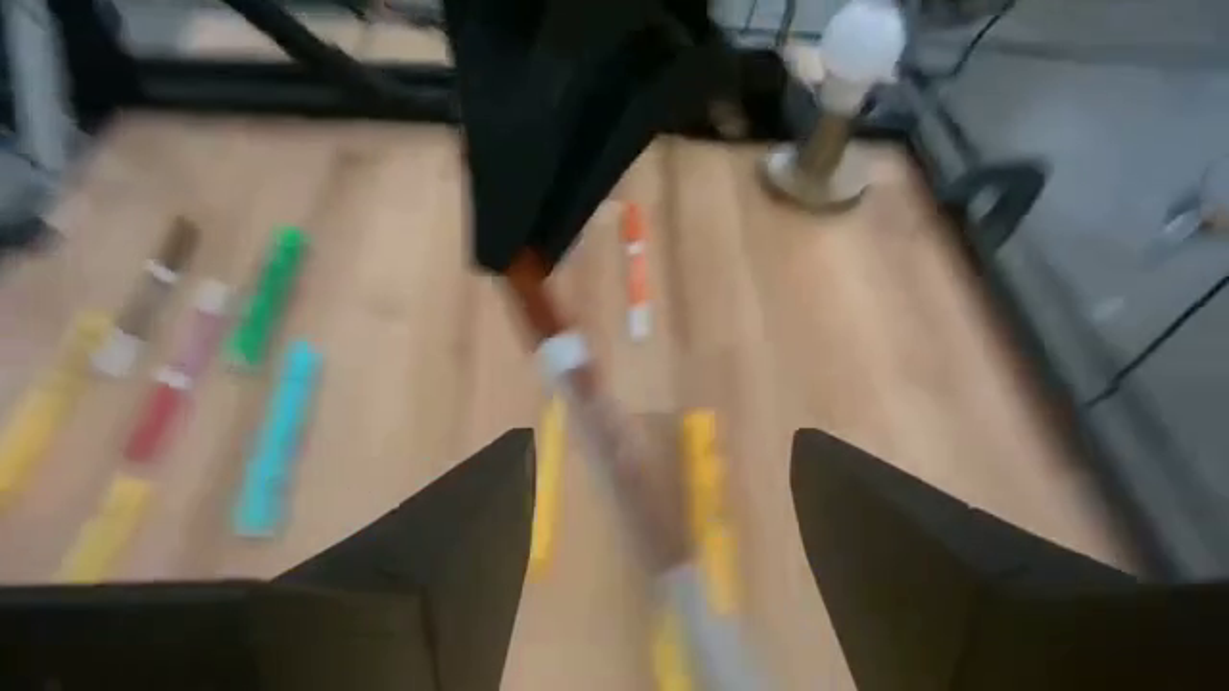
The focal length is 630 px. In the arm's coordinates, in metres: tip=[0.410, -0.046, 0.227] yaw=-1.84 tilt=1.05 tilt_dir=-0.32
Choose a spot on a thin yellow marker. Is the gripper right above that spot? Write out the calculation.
Thin yellow marker: at (45, 405)
Spot straight below the gripper: below the image
Error right in the image ≈ -0.324 m
Error up in the image ≈ 0.149 m
Image right, in the arm's axes = (cos(yaw), sin(yaw)) = (cos(-1.84), sin(-1.84)) = (-0.266, -0.964)
Image up, in the arm's axes = (-sin(yaw), cos(yaw)) = (0.964, -0.266)
Move = error right · image right + error up · image up = -0.324 · (-0.266, -0.964) + 0.149 · (0.964, -0.266) = (0.230, 0.273) m
Target = tip + move = (0.410, -0.046) + (0.230, 0.273) = (0.640, 0.227) m
Distance to move = √(0.230² + 0.273²) = 0.357 m
Lined up (within 0.02 m)? 0.357 ≥ 0.02, so no
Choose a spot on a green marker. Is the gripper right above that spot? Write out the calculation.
Green marker: at (265, 304)
Spot straight below the gripper: below the image
Error right in the image ≈ -0.222 m
Error up in the image ≈ 0.230 m
Image right, in the arm's axes = (cos(yaw), sin(yaw)) = (cos(-1.84), sin(-1.84)) = (-0.266, -0.964)
Image up, in the arm's axes = (-sin(yaw), cos(yaw)) = (0.964, -0.266)
Move = error right · image right + error up · image up = -0.222 · (-0.266, -0.964) + 0.230 · (0.964, -0.266) = (0.281, 0.153) m
Target = tip + move = (0.410, -0.046) + (0.281, 0.153) = (0.691, 0.107) m
Distance to move = √(0.281² + 0.153²) = 0.320 m
Lined up (within 0.02 m)? 0.320 ≥ 0.02, so no
